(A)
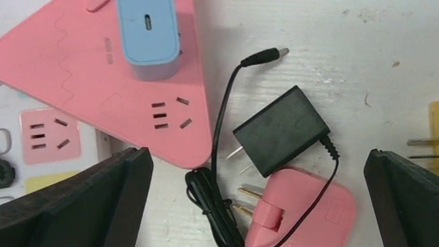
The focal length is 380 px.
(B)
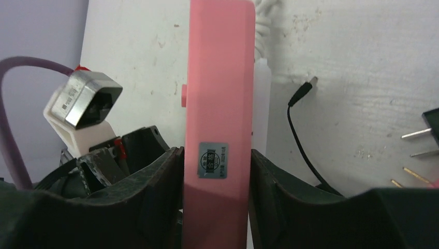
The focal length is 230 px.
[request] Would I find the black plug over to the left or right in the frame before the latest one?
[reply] Right
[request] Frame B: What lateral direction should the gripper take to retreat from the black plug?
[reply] Left
